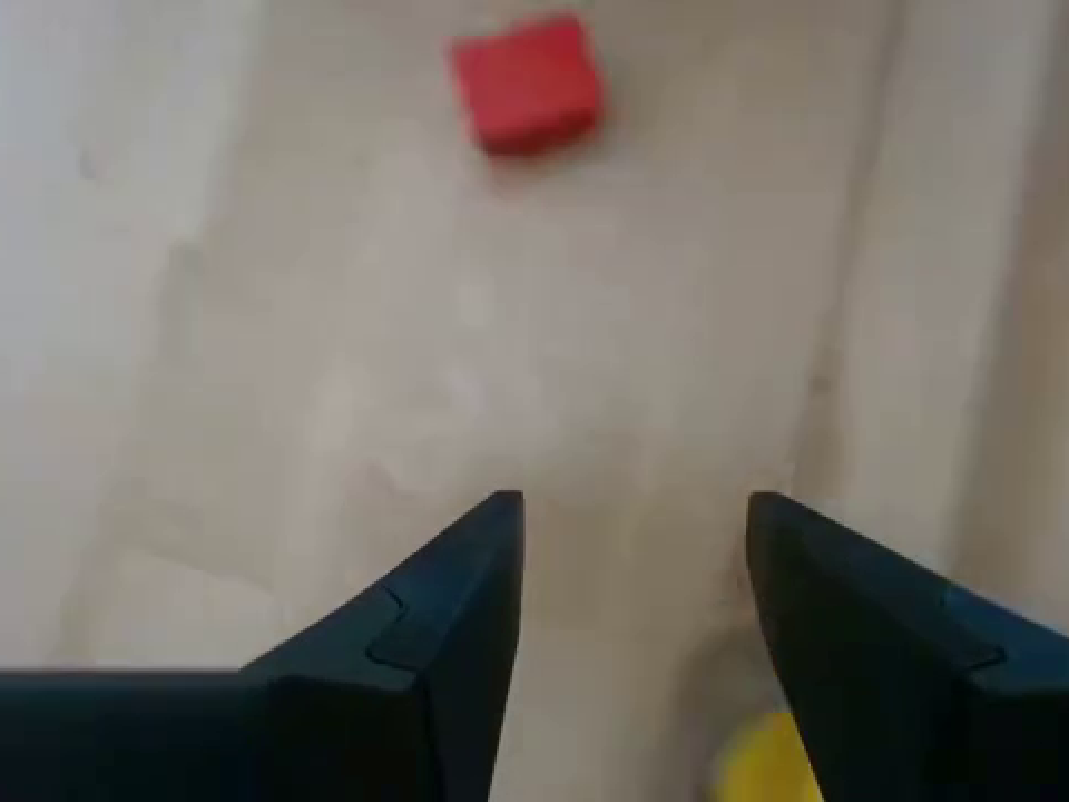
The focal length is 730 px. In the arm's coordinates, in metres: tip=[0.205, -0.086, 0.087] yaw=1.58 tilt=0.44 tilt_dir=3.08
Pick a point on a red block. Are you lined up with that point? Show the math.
Red block: pixel (526, 76)
Where the gripper would land: (590, 506)
Error right in the image: about -0.018 m
Error up in the image: about 0.118 m
Image right, in the arm's axes = (cos(yaw), sin(yaw)) = (cos(1.58), sin(1.58)) = (-0.009, 1.000)
Image up, in the arm's axes = (-sin(yaw), cos(yaw)) = (-1.000, -0.009)
Move = error right * image right + error up * image up = -0.018 * (-0.009, 1.000) + 0.118 * (-1.000, -0.009) = (-0.118, -0.019) m
Goal = tip + move = (0.205, -0.086) + (-0.118, -0.019) = (0.087, -0.105) m
Length of the move = sqrt((-0.118)^2 + (-0.019)^2) = 0.120 m
Lined up (within 0.02 m)? 0.120 >= 0.02, so no
